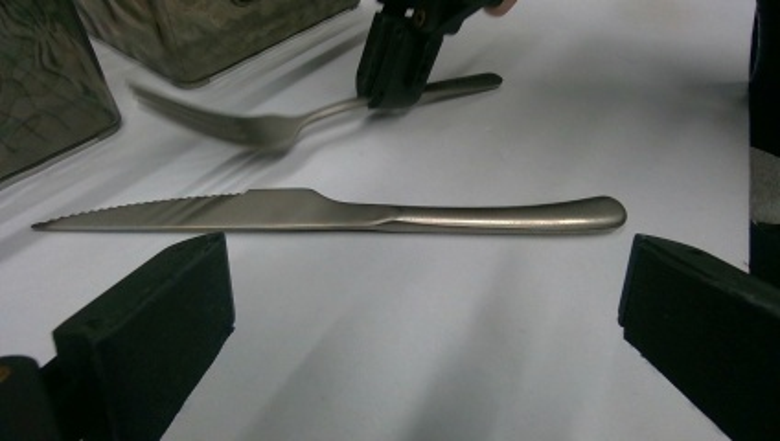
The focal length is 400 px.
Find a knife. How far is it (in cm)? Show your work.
Position in the image: (280, 208)
Opposite edges: (96, 209), (624, 212)
Size in pixels = √((624 − 96)² + (212 − 209)²) = 528 px
Real size ≈ 21.7 cm
Depth = focal length × real size ÷ size in pixels = 400 × 21.7 ÷ 528 = 16.4 cm
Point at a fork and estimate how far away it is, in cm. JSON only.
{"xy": [269, 133], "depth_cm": 18.3}
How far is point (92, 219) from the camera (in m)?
0.143
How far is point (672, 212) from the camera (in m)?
0.193
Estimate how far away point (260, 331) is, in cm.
12.8
